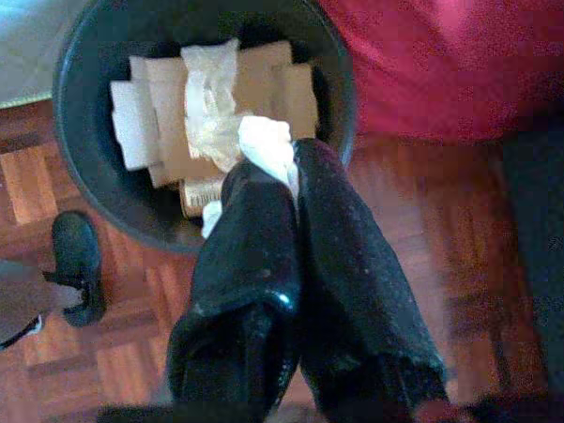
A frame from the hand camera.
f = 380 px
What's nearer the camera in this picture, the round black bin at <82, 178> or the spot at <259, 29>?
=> the round black bin at <82, 178>
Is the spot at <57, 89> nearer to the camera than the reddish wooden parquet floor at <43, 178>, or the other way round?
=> the spot at <57, 89>
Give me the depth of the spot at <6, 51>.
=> 46.8 cm
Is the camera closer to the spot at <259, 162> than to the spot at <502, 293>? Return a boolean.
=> true
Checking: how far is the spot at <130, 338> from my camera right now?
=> 67.7 cm
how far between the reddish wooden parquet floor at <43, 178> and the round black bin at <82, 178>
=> 35.5 cm
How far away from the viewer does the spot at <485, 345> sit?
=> 71.1 cm
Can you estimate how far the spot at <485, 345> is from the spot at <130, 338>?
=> 65.2 cm
